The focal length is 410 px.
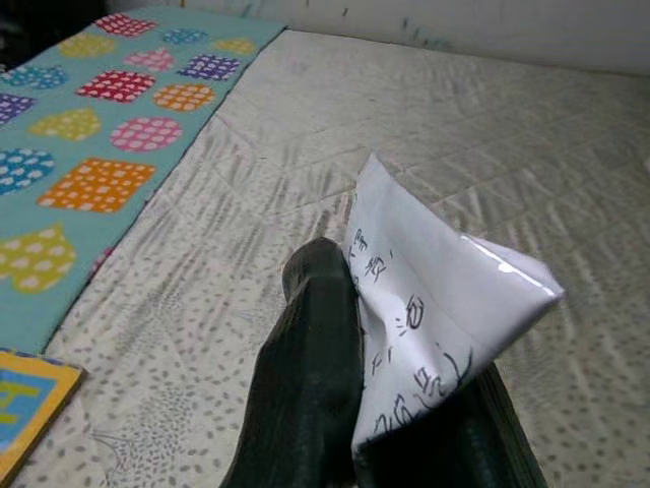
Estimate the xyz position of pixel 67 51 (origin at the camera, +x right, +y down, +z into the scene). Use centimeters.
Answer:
(-63.8, -47.3, 102.4)

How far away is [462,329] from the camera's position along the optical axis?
0.209ft

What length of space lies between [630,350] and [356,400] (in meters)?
0.59

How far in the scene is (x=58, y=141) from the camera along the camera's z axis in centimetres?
75.4

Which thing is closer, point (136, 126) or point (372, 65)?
point (136, 126)

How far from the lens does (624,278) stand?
1.973ft

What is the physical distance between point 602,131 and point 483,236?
57.1 centimetres

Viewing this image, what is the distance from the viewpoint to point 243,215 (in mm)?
636

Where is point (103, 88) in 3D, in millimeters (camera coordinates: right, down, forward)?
(-490, -339, 913)

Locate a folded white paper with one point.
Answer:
[438, 305]

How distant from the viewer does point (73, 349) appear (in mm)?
453

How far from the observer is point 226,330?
1.581 feet

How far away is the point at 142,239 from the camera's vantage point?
0.58 metres

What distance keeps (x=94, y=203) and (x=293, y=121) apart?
418 millimetres

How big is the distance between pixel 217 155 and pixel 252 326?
1.271ft

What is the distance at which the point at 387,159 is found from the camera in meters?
0.79

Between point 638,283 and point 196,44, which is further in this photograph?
point 196,44

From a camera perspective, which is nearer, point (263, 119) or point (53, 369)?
point (53, 369)
